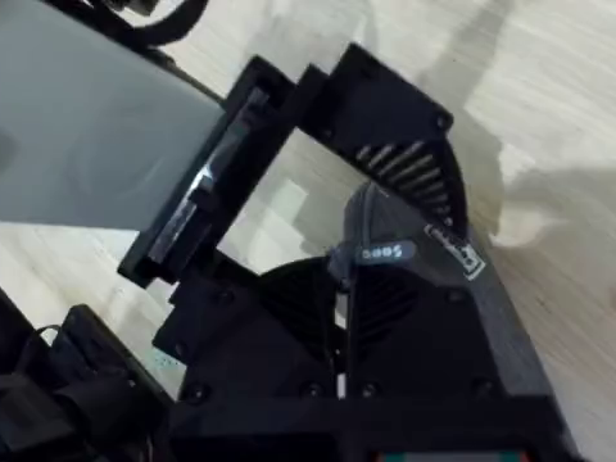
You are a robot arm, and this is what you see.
Question: farther from camera: point (x=501, y=189) than point (x=1, y=353)? (Y/N)
Answer: N

Question: Who is nearer to the camera, point (x=575, y=87) or point (x=279, y=384)?
Answer: point (x=279, y=384)

Question: Depth of point (x=489, y=235) from the viewer?
Answer: 29.7 cm

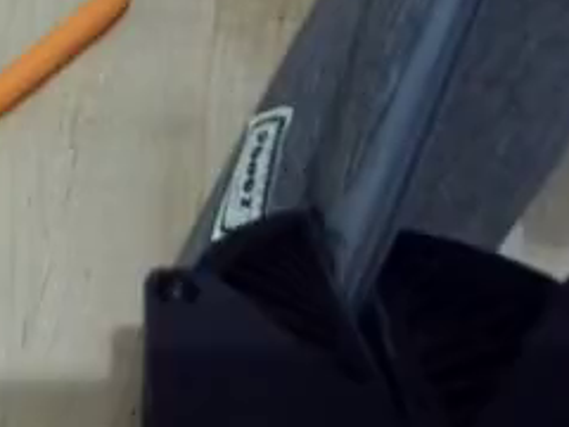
Question: Depth of point (x=271, y=36) from the viewer?
Answer: 29.4 cm

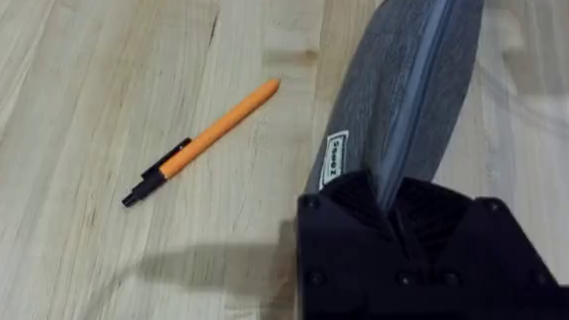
Question: Depth of point (x=15, y=243) from the viewer?
Answer: 25.1 cm

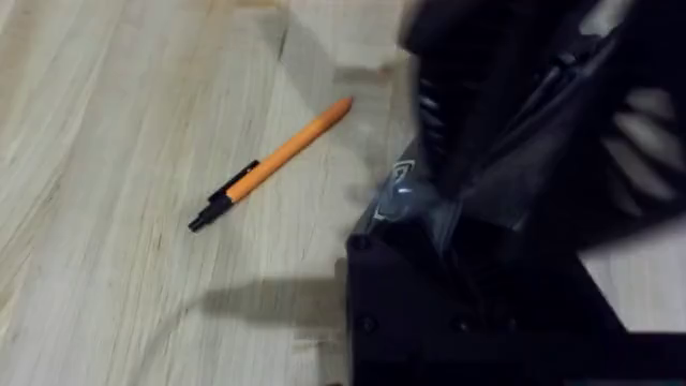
Question: Depth of point (x=105, y=177) from the viewer?
Answer: 28.0 cm

